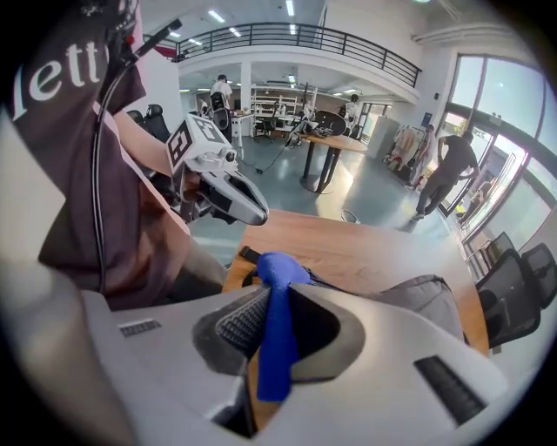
(1) Depth reading at the surface at [206, 221], in metres?
Solution: about 1.43 metres
(2) I'd like to know the distance between the surface at [281, 97] and the surface at [329, 115]. [metres]
Solution: about 4.42 metres
(3) please estimate depth for the surface at [338, 120]
[metres]
Solution: about 1.45 metres
